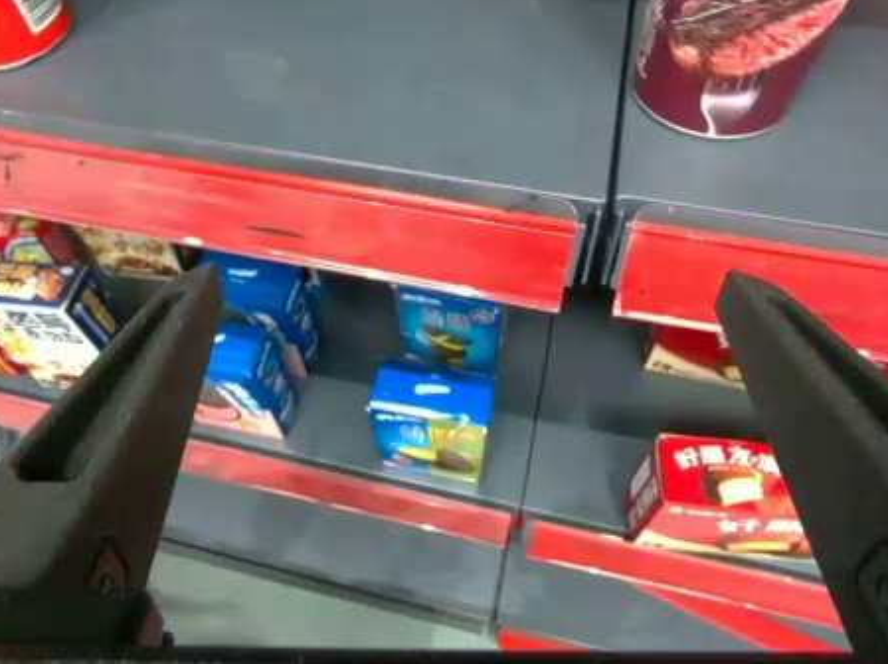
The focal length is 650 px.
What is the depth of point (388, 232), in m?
0.256
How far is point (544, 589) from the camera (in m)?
0.834
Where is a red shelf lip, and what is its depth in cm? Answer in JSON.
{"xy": [406, 238], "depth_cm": 25.6}
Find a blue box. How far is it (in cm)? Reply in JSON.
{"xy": [428, 408], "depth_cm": 45.3}
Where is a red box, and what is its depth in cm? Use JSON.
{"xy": [710, 498], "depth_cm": 46.2}
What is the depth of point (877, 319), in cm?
23.7
